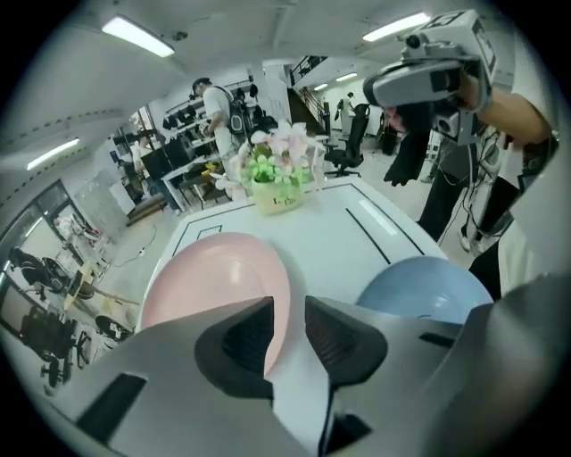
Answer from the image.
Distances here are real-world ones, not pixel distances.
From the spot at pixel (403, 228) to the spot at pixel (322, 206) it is 18.5 cm.
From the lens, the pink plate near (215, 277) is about 21.2 cm away.
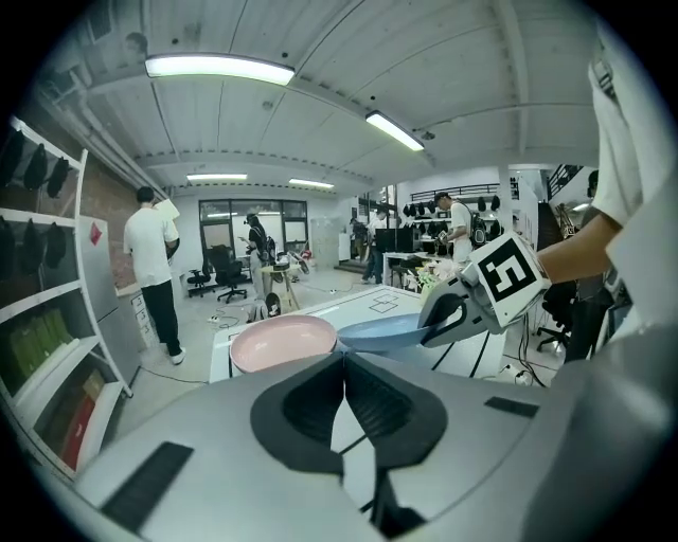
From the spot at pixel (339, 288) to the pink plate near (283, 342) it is 319.3 cm.
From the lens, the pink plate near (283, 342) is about 39.4 cm away.
